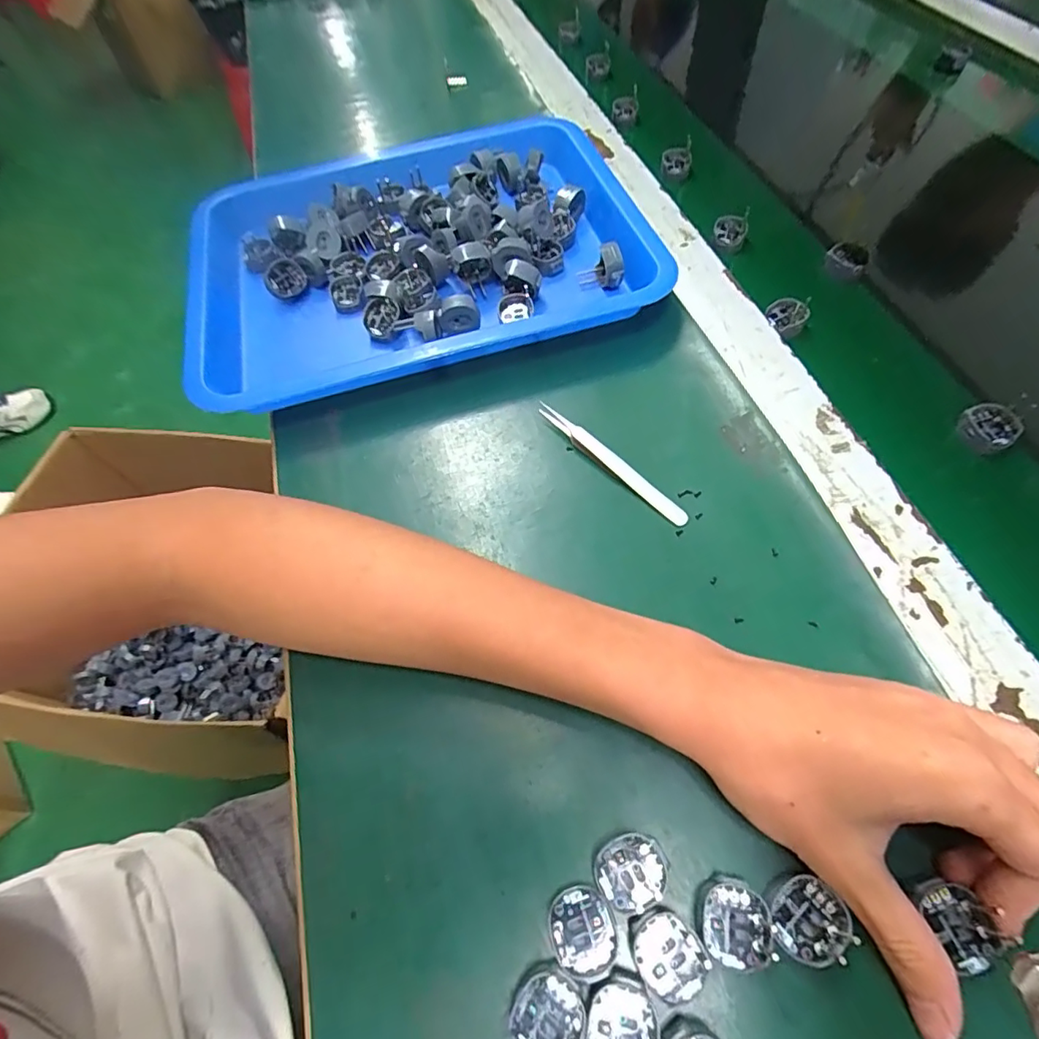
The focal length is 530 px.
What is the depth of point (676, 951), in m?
0.194
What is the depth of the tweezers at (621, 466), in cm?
31.4
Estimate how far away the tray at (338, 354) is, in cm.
40.7
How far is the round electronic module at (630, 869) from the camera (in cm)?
21.0
